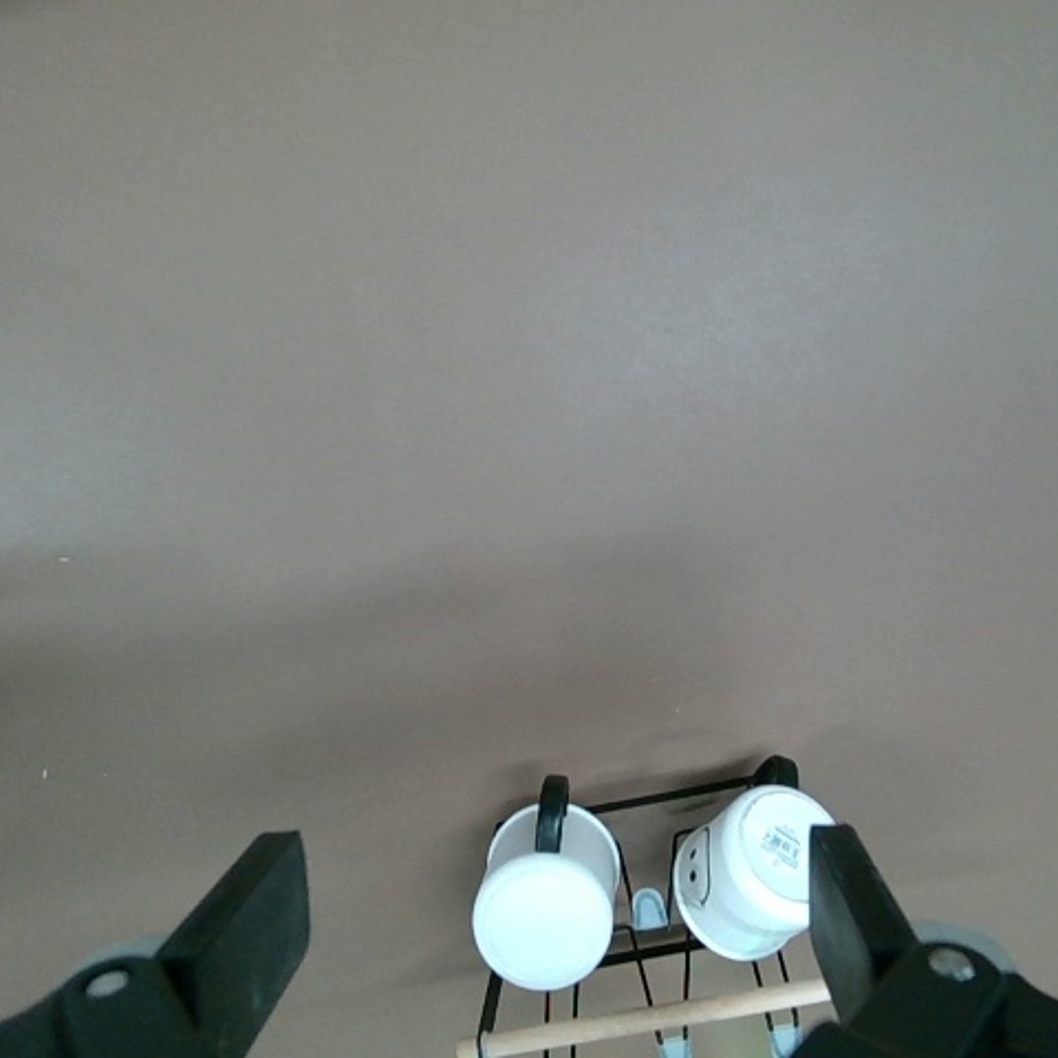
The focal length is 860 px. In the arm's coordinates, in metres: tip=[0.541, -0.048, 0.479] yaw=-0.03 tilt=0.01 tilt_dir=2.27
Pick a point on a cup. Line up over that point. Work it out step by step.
Cup: at (545, 909)
Spot straight below the gripper: (600, 544)
Gap right in the picture ≈ -0.035 m
Gap up in the picture ≈ -0.202 m
Picture right, in the arm's axes = (cos(yaw), sin(yaw)) = (cos(-0.03), sin(-0.03)) = (1.000, -0.030)
Picture up, in the arm's axes = (-sin(yaw), cos(yaw)) = (0.030, 1.000)
Move = gap right × picture right + gap up × picture up = -0.035 × (1.000, -0.030) + (-0.202) × (0.030, 1.000) = (-0.041, -0.201) m
Target = tip + move = (0.541, -0.048) + (-0.041, -0.201) = (0.500, -0.249) m
Length of the move = √((-0.041)² + (-0.201)²) = 0.205 m
Lined up to begin with (within 0.02 m)? 0.205 ≥ 0.02, so no
